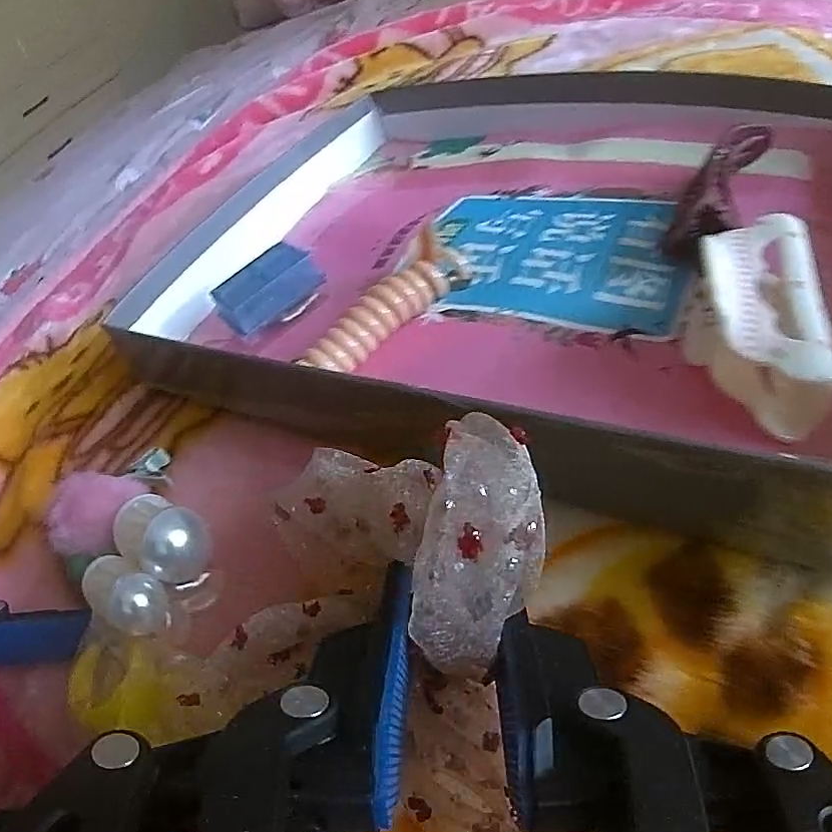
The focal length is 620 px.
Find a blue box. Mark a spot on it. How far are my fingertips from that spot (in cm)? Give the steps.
Where the fingertips would meet: at (455, 602), depth ~ 12.9 cm
Blue box: at (267, 290), depth ~ 23.6 cm
Forward = object depth - fingertip depth = 23.6 - 12.9 = 10.7 cm
Right of the fingertips ~ -7.5 cm
Down from the fingertips ~ -9.4 cm
Straight-line distance = sqrt(forward**2 + right**2 + down**2) = sqrt(10.7**2 + (-7.5)**2 + (-9.4)**2) = 16.1 cm
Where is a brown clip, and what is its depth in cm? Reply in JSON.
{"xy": [718, 184], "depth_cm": 19.0}
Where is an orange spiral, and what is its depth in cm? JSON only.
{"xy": [377, 320], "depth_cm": 21.5}
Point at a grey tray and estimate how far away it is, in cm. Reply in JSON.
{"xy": [658, 475], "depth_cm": 12.9}
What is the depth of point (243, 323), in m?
0.235
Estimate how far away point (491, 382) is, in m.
0.198
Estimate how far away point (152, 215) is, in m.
0.416
